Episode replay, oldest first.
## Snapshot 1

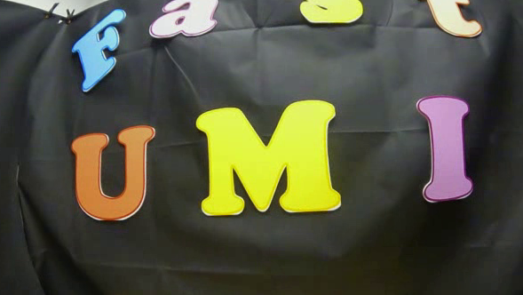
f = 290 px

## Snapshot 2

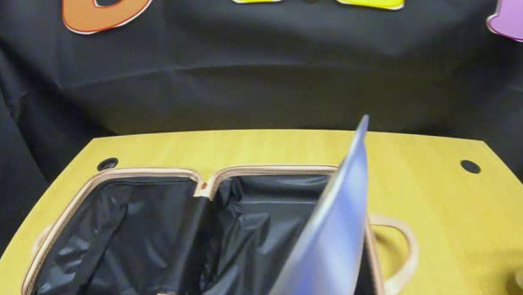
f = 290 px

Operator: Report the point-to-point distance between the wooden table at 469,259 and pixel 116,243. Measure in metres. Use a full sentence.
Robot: From the wooden table at 469,259 to pixel 116,243 it is 0.527m.
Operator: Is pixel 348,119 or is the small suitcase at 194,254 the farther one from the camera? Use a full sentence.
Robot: Between pixel 348,119 and the small suitcase at 194,254, the object deeper in the scene is pixel 348,119.
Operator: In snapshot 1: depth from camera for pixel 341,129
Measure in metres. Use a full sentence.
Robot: The range from the camera to pixel 341,129 is 0.623m.
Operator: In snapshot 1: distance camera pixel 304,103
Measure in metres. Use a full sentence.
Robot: Pixel 304,103 appears at a camera distance of 0.649m.
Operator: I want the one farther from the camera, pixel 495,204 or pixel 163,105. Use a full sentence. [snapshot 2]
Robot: Between pixel 495,204 and pixel 163,105, the one lying at greater depth is pixel 163,105.
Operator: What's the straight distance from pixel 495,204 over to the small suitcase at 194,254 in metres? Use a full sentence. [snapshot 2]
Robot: As the crow flies, pixel 495,204 to the small suitcase at 194,254 is 0.548m.
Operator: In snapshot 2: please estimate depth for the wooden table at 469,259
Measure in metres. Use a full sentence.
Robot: From the lens, the wooden table at 469,259 is about 0.303m away.
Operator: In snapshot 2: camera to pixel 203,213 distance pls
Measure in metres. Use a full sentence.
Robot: Looking through the camera, pixel 203,213 is about 0.357m away.
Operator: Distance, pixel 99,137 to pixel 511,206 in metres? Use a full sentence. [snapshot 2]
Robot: The distance separating pixel 99,137 and pixel 511,206 is roughly 1.018m.
